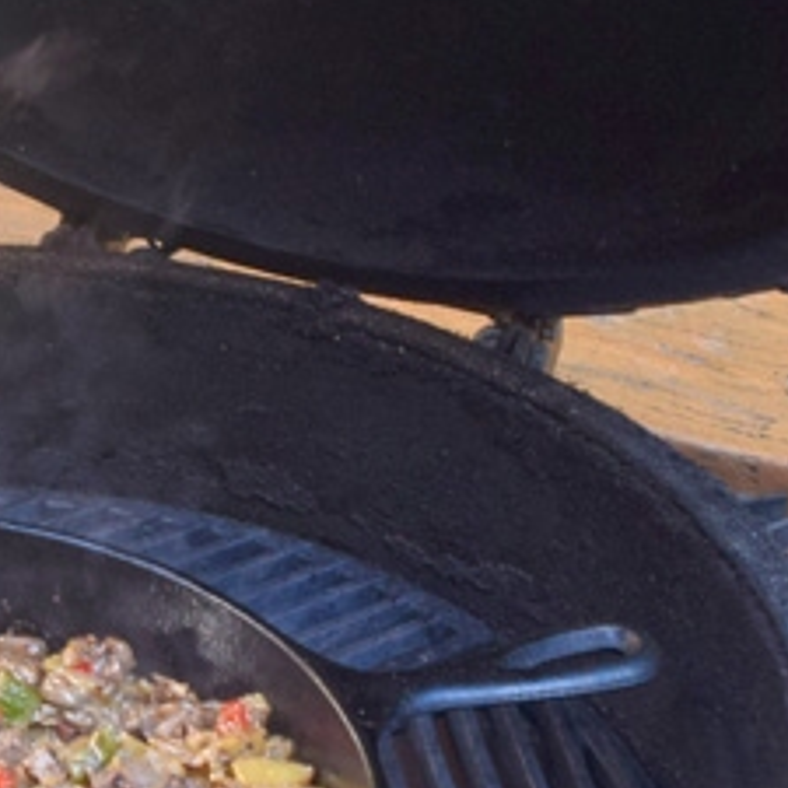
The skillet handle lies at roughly 89.5 centimetres from the camera.
